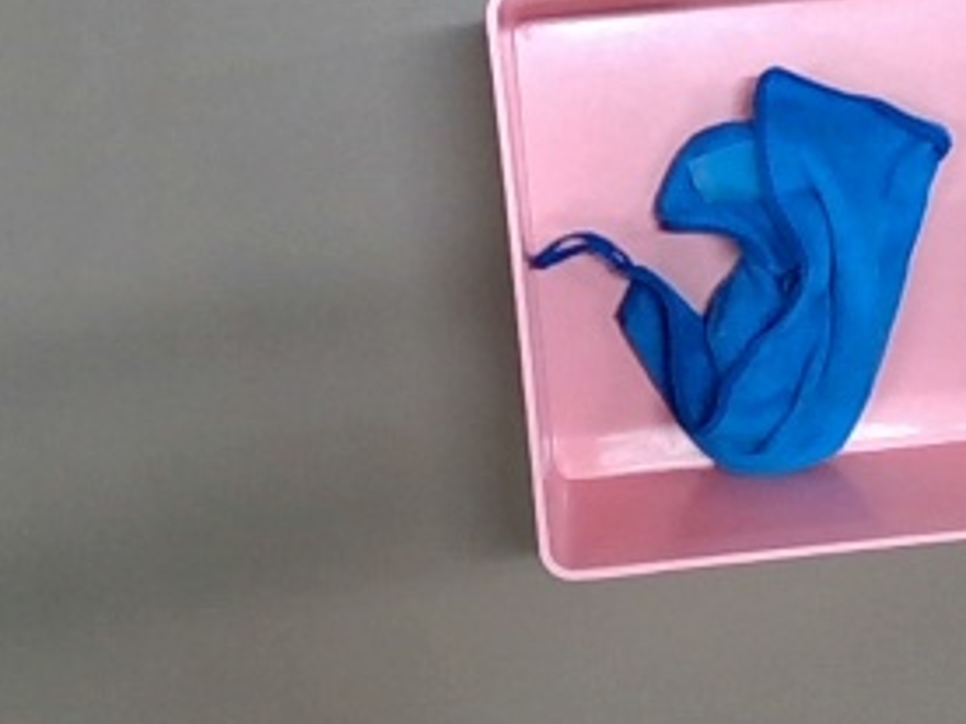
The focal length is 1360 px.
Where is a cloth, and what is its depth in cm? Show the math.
Location: (813, 187)
Endpoints: (656, 379), (937, 126)
Apparent size = √((937 − 656)² + (379 − 126)²) = 378 px
Actual size ≈ 17.0 cm
Distance = focal length × actual size ÷ apparent size = 1360 × 17.0 ÷ 378 = 61.2 cm
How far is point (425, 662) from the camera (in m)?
0.668
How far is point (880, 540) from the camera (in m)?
0.559
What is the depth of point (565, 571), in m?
0.559
